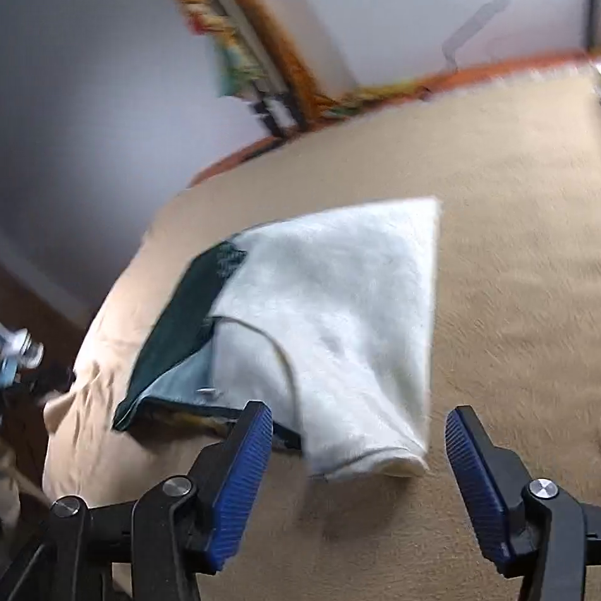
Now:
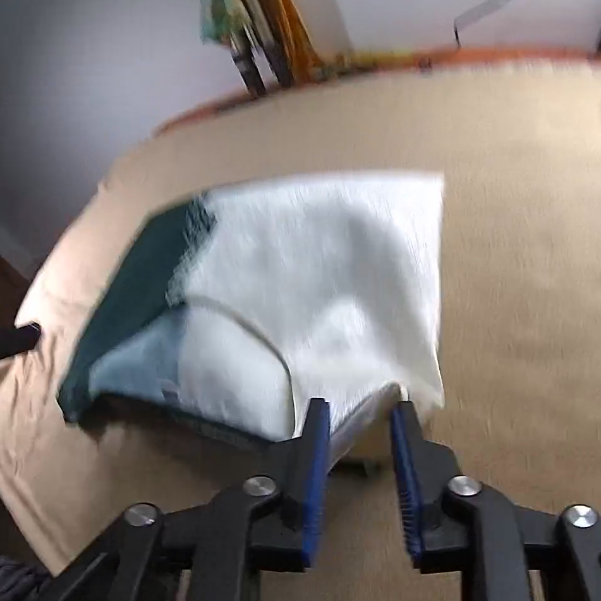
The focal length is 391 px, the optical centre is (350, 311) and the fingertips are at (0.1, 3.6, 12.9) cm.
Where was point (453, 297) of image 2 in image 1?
[448, 302]
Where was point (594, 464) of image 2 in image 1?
[580, 439]
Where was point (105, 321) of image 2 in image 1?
[156, 355]
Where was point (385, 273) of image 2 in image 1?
[383, 287]
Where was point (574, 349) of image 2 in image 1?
[560, 335]
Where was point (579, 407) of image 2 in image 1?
[565, 388]
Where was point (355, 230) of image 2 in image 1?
[358, 253]
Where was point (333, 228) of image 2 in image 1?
[340, 252]
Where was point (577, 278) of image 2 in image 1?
[561, 270]
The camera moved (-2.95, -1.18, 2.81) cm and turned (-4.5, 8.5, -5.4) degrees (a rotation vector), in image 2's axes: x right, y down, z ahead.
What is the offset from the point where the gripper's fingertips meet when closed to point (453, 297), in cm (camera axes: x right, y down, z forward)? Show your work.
Same point in image 1: (448, 302)
Lens distortion: small
With the camera's turn undone = (448, 302) rotated by (4.5, -8.5, 5.4) degrees = (390, 278)
Shift in x = 390 - 453 = -63 px
Pixels from centre = 390 - 350 = 40 px
Depth = (focal length * move right - pixels from centre * move ahead) / shift = (391 * (-2.95) - 40 * 2.81) / (-63) = (-1153.45 - 112.4) / (-63) = -1265.85 / (-63) = 20.1 cm
Right of the camera: about 5.4 cm
Down from the camera: about -0.8 cm
Offset = (right, down, depth) - fingertips = (5.4, -0.8, 20.1) - (0.1, 3.6, 12.9) = (5.3, -4.4, 7.2) cm
Between the fingers? no
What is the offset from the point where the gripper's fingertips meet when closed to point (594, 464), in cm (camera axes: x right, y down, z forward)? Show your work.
Same point in image 1: (580, 439)
Lens distortion: too large to triangulate
Depth by eye: about 13.4 cm
Right of the camera: about 10.5 cm
Down from the camera: about 6.5 cm
Offset = (right, down, depth) - fingertips = (10.5, 6.5, 13.4) - (0.1, 3.6, 12.9) = (10.4, 2.9, 0.5) cm
Between the fingers? no
